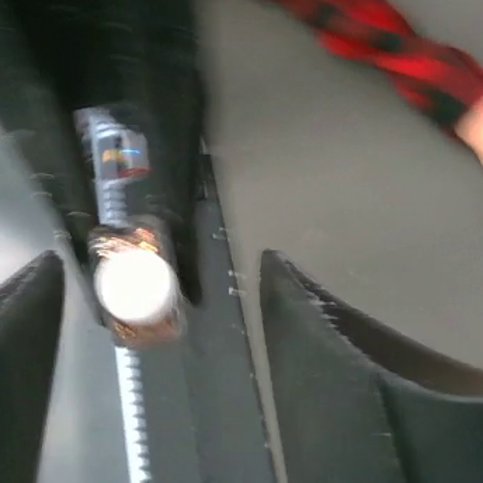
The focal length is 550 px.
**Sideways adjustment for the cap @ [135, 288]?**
0.5 cm left

